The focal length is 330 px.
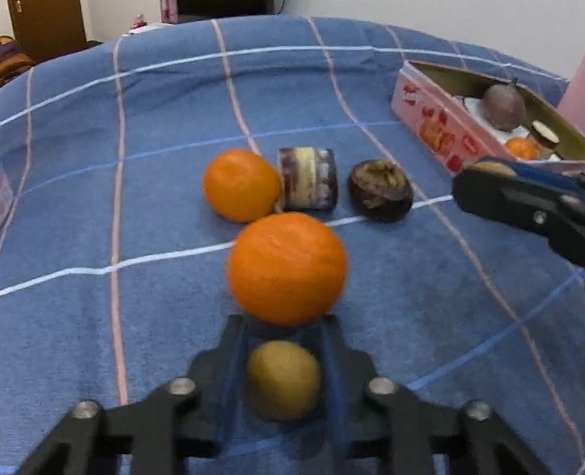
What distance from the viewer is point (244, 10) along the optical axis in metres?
1.31

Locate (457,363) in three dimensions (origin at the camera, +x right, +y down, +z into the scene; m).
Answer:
(0.073, 0.055, 0.121)

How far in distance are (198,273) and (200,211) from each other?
40 mm

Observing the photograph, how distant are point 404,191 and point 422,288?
0.179 ft

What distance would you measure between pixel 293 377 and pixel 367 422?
0.03 m

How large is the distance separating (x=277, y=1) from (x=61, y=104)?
1.52 m

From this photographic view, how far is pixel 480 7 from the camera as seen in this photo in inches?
30.76

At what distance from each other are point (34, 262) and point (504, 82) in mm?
450

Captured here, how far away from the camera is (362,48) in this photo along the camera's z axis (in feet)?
0.88

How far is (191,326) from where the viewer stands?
125mm

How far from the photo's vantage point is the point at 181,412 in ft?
0.22

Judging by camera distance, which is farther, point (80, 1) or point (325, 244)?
point (80, 1)

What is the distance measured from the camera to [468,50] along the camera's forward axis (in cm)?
31.0

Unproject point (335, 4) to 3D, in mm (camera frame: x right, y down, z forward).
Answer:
(199, -1029, 1152)

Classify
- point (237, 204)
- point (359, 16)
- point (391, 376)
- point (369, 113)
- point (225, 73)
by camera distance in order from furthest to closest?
point (359, 16)
point (369, 113)
point (225, 73)
point (237, 204)
point (391, 376)

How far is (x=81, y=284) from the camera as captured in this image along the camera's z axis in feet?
0.43

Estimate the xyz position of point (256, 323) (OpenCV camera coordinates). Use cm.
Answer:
(-1.5, 3.5, 13.0)

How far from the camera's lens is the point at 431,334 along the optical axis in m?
0.13

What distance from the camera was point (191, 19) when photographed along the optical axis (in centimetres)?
154.3

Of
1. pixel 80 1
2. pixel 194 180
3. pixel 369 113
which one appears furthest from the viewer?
pixel 80 1

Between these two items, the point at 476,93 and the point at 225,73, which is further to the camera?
the point at 476,93

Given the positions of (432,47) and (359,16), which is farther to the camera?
(359,16)

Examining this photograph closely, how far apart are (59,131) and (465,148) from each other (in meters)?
0.31
